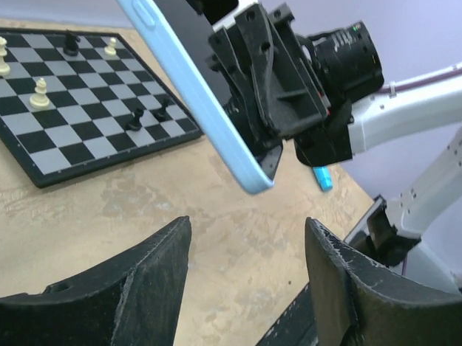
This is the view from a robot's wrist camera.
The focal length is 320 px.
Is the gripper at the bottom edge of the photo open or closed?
Open

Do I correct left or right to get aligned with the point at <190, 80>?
left

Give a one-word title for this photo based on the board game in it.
Chess

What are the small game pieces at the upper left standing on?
A checkered board

